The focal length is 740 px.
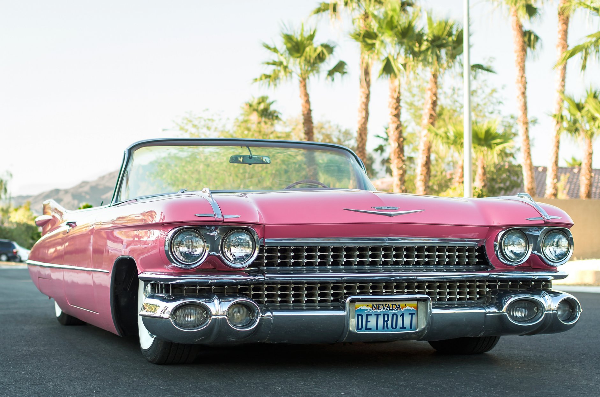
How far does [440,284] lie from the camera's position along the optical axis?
424 centimetres

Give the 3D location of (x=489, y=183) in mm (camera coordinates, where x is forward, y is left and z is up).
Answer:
(38114, -9767, 763)

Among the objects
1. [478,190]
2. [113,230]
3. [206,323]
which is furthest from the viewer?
[478,190]

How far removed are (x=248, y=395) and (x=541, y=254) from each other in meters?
1.94

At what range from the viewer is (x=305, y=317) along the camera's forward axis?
3884mm

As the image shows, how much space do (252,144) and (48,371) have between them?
2.20m

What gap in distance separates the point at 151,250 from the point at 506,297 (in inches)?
79.6

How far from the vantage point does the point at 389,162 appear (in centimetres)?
4353

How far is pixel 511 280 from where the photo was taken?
4.36m

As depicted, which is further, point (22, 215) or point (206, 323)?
point (22, 215)

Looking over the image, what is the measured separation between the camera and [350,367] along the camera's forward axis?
4431 millimetres

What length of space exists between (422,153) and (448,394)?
60.8ft

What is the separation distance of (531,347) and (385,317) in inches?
81.4

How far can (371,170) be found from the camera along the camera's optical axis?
4709 centimetres

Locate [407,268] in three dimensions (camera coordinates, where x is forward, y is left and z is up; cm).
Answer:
(414, -60, -39)

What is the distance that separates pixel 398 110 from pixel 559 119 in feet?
16.3

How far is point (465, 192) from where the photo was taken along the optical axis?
14707 mm

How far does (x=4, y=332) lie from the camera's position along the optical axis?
640cm

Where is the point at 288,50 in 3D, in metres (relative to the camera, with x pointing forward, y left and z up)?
(25.46, 0.39, 5.08)

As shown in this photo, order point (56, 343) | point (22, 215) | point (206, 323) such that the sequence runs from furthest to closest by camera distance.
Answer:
point (22, 215) → point (56, 343) → point (206, 323)

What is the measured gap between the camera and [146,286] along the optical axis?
4.05m

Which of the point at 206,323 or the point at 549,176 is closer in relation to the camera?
the point at 206,323

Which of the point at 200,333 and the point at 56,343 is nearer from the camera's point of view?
the point at 200,333
